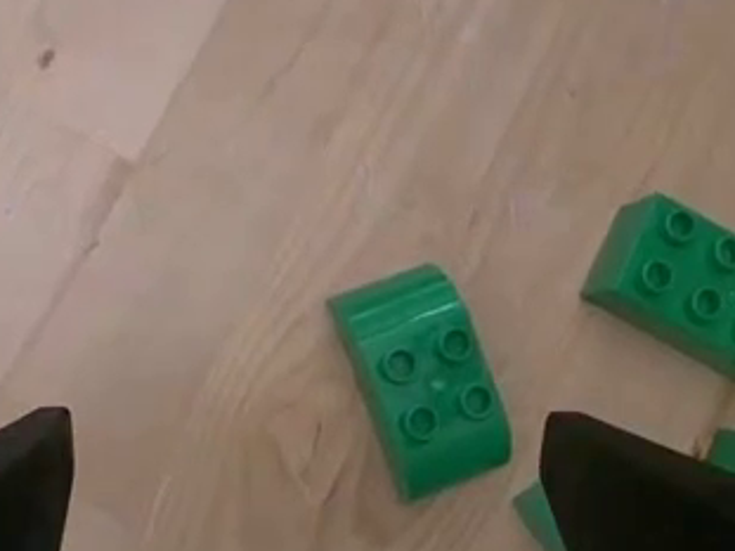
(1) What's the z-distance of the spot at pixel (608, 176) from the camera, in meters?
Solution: 0.254 meters
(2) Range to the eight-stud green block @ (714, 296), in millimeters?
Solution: 235 millimeters
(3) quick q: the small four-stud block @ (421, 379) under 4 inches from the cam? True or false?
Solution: false
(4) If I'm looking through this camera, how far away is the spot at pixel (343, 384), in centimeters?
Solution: 22.4 centimeters
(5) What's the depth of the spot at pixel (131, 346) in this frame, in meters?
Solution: 0.211 meters
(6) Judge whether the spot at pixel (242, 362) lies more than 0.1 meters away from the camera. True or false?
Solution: true
